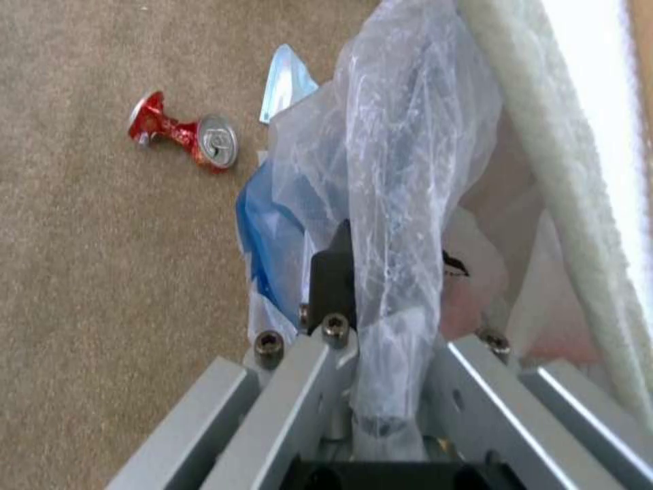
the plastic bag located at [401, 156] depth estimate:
4 inches
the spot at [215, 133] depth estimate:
17 inches
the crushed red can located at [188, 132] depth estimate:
17 inches
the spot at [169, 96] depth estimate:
18 inches
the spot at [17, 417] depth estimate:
12 inches
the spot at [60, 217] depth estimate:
15 inches
